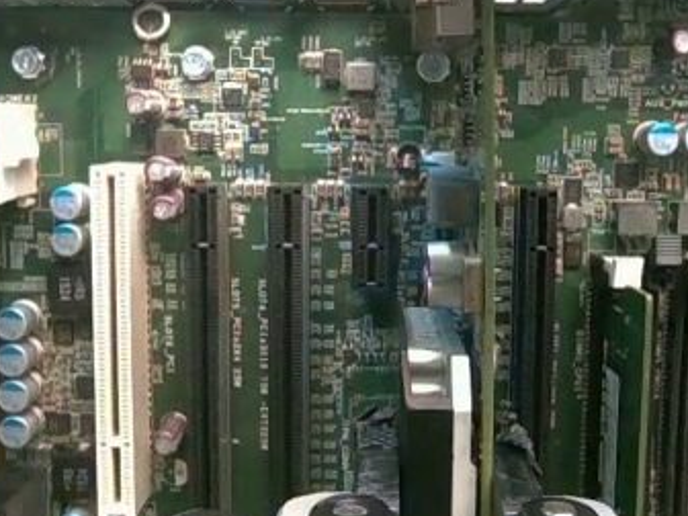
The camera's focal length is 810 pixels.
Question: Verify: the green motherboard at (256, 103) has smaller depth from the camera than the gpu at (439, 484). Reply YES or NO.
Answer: NO.

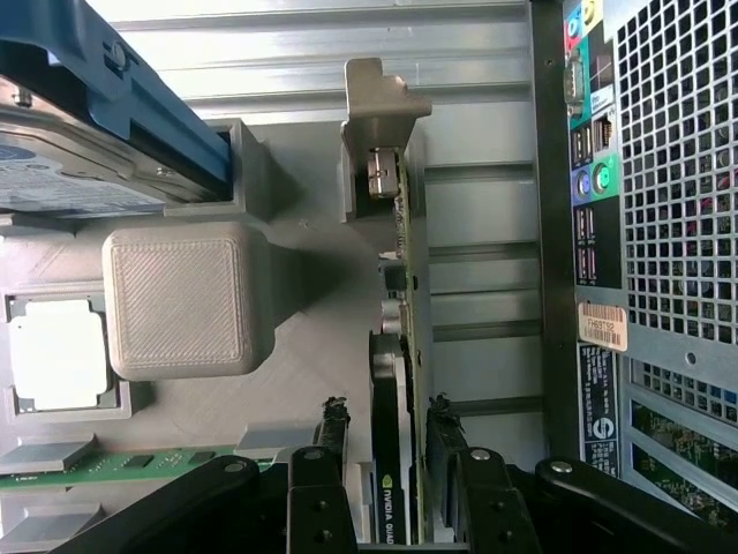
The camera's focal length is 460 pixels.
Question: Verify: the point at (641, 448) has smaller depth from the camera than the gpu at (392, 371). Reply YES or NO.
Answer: NO.

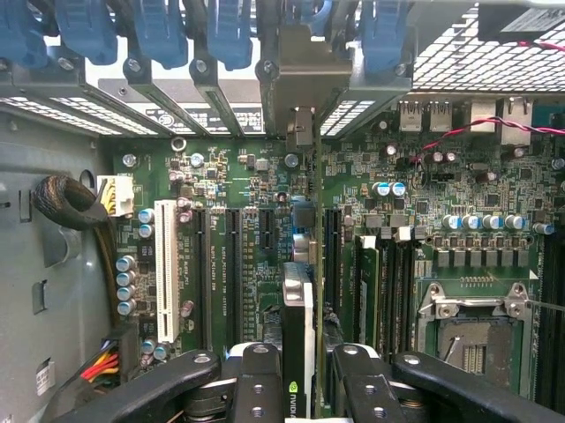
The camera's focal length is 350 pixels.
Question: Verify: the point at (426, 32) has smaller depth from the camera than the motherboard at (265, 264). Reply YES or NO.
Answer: YES.

